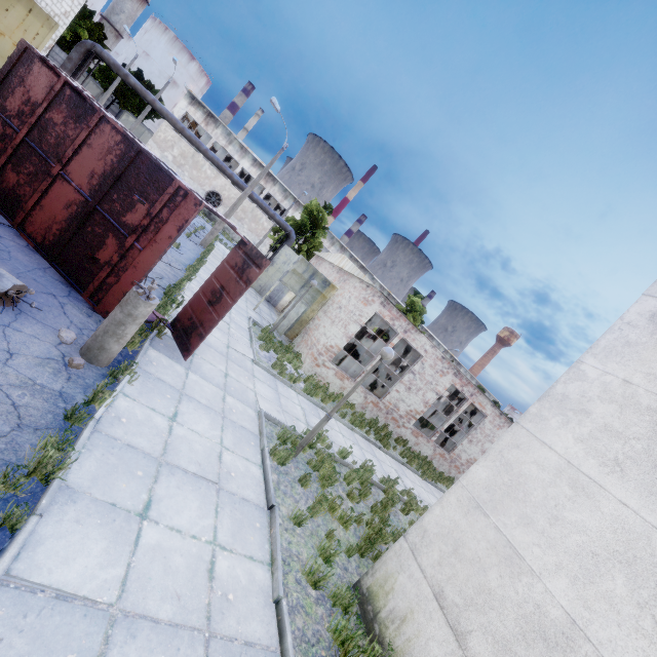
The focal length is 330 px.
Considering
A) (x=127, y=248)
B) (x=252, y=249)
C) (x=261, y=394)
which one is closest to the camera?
(x=127, y=248)

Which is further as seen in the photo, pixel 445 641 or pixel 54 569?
pixel 445 641

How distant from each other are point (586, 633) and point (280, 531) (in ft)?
13.3

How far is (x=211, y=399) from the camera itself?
725 cm

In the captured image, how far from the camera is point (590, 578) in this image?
12.0 ft

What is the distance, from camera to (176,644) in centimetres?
315

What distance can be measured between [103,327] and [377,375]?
53.5 ft

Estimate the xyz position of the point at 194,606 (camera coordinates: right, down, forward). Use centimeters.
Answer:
(-145, 300, 355)

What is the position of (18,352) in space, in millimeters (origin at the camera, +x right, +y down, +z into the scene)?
(-4288, 334, 4551)

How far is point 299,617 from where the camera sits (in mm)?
4383

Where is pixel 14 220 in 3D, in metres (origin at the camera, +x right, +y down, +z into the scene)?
(-6.59, -2.28, 6.91)

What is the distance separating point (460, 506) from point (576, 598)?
5.45 ft

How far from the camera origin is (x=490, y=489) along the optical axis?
4988 millimetres

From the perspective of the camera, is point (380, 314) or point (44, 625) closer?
point (44, 625)

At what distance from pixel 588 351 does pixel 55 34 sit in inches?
1071

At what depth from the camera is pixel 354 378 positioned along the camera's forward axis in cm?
1598

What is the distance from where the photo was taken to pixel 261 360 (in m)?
11.9

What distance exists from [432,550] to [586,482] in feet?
7.83

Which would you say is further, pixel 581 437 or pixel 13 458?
pixel 581 437

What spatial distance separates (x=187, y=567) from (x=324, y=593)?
7.83 feet

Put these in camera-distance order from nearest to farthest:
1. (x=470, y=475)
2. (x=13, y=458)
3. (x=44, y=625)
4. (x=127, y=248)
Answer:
(x=44, y=625), (x=13, y=458), (x=470, y=475), (x=127, y=248)

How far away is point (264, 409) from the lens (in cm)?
862

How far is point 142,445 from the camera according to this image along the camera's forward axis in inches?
189
